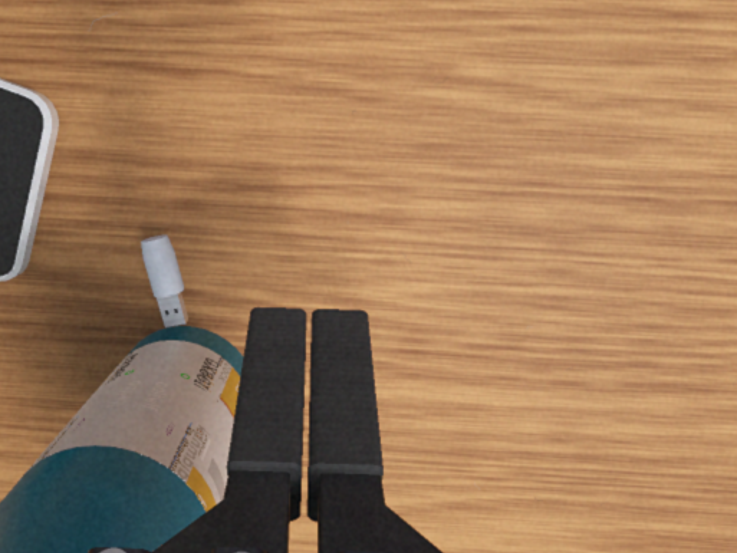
Aligning the TCP with the plug at (165, 279) requires a shift to the left.
The axial distance from the jaws to the plug at (165, 279) is 78 mm.
From the end effector fingertips to the point at (213, 435) it is 71 mm.
Ignoring sideways offset, the point at (308, 114) is ahead of the fingertips along the tool axis by 109 mm.
The gap between the jaw tips and the bottle at (112, 476) is about 59 mm.
